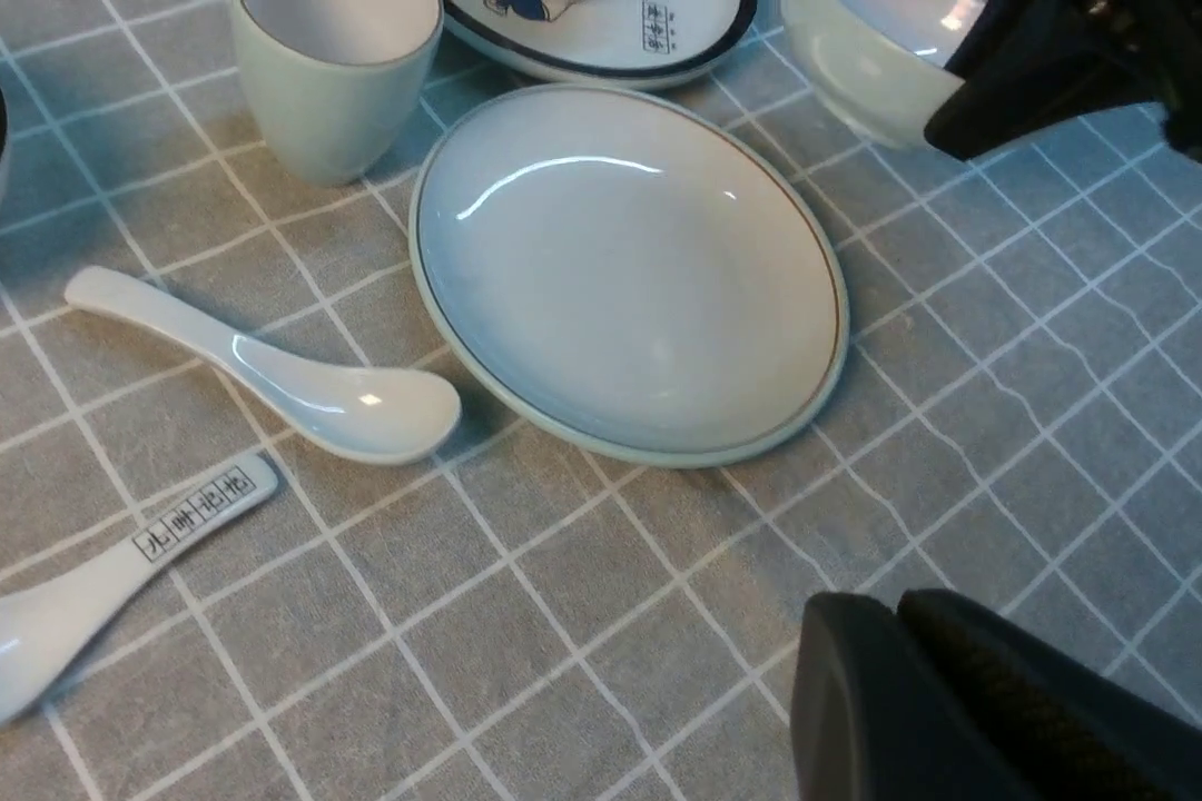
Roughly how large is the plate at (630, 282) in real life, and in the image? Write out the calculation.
Actual size: about 18.3 cm
Opposite edges: (430, 155), (825, 398)
Size in pixels = sqrt((825 - 430)^2 + (398 - 155)^2) = 464 px
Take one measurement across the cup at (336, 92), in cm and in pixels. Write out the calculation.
Actual size: about 6.4 cm
Opposite edges: (245, 92), (419, 92)
Size in pixels = 419 - 245 = 174 px
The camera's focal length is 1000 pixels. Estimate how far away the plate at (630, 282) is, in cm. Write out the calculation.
Depth = focal length * actual size / size in pixels = 1000 * 18.3 / 464 = 39.4 cm
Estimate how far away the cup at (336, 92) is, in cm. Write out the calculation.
Depth = focal length * actual size / size in pixels = 1000 * 6.4 / 174 = 36.8 cm
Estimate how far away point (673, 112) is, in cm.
45.2
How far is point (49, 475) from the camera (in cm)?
32.4
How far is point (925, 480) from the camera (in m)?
0.407
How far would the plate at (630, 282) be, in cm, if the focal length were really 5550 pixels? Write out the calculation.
Depth = focal length * actual size / size in pixels = 5550 * 18.3 / 464 = 218.9 cm
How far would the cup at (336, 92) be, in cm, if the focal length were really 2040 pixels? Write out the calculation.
Depth = focal length * actual size / size in pixels = 2040 * 6.4 / 174 = 75.0 cm
